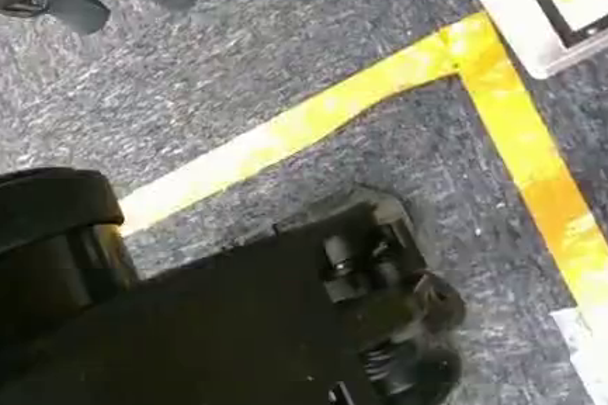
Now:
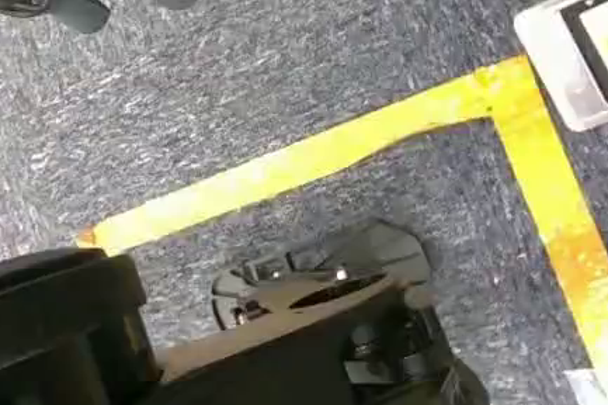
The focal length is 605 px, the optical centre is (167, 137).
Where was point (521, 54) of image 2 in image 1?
[481, 10]
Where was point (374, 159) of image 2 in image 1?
[351, 125]
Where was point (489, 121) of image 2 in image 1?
[456, 77]
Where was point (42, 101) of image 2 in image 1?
[23, 103]
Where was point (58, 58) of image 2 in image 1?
[35, 59]
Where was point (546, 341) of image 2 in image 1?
[531, 285]
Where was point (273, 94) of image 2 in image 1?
[247, 73]
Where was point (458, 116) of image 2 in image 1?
[427, 75]
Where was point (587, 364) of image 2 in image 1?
[571, 304]
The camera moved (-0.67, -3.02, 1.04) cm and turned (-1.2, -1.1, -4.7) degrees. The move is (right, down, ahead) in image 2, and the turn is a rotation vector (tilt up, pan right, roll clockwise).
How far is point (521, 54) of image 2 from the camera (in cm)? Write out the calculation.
Same point in image 1: (481, 10)
Lens distortion: small
With the camera's turn undone = (481, 10) rotated by (1.2, 1.1, 4.7) degrees = (507, 22)
Parallax in y = 22 - 54 = -32 px
Pixels from centre = 22 - 137 = -115 px
Depth = (focal length * move down - pixels from centre * move ahead) / parallax = (605 * (-3.02) - (-115) * 1.04) / (-32) = (-1827.1 - (-119.6)) / (-32) = -1707.5 / (-32) = 53.4 cm
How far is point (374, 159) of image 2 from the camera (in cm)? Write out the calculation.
Same point in image 1: (351, 125)
Lens distortion: small
With the camera's turn undone = (351, 125) rotated by (1.2, 1.1, 4.7) degrees = (365, 128)
Parallax in y = 128 - 159 = -31 px
Pixels from centre = 128 - 137 = -9 px
Depth = (focal length * move down - pixels from centre * move ahead) / parallax = (605 * (-3.02) - (-9) * 1.04) / (-31) = (-1827.1 - (-9.36)) / (-31) = -1817.74 / (-31) = 58.6 cm
